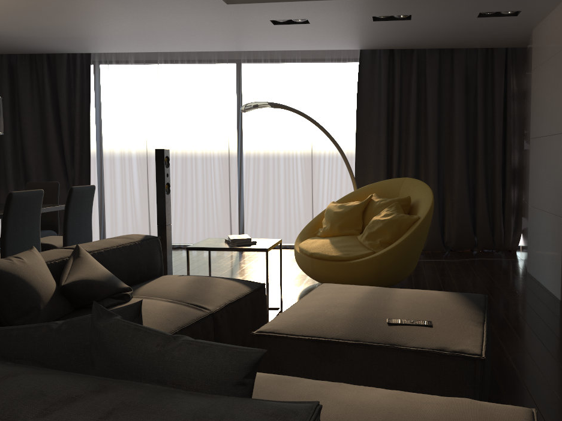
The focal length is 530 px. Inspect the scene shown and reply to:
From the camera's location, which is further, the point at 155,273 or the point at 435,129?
the point at 435,129

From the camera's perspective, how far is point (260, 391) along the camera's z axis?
1.75m

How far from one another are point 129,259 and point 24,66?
4830 millimetres

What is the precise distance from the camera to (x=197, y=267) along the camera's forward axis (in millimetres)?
5957

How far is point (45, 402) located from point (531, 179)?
5.11m

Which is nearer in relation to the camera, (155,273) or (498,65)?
(155,273)

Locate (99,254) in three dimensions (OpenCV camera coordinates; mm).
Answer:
(-1063, 259, 3226)

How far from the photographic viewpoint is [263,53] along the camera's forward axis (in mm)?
6878

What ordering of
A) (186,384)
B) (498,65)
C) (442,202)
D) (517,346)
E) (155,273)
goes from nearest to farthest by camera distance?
1. (186,384)
2. (517,346)
3. (155,273)
4. (498,65)
5. (442,202)

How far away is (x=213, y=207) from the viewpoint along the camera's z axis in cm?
716

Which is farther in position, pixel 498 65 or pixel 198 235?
pixel 198 235

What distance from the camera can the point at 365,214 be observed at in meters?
5.00

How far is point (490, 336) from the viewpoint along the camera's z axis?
2.62 meters

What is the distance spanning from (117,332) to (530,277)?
4.73m

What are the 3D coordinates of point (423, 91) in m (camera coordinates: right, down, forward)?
(1.77, -1.48, 6.38)

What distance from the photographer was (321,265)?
455 cm

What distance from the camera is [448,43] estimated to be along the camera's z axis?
19.0 ft

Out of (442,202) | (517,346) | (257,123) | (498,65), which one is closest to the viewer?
(517,346)

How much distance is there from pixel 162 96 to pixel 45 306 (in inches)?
196

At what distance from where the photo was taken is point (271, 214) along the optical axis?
278 inches

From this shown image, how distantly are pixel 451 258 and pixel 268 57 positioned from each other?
3445 mm

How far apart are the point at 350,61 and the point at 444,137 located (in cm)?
157

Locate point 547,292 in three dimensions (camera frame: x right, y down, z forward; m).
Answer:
(2.36, 0.73, 4.50)
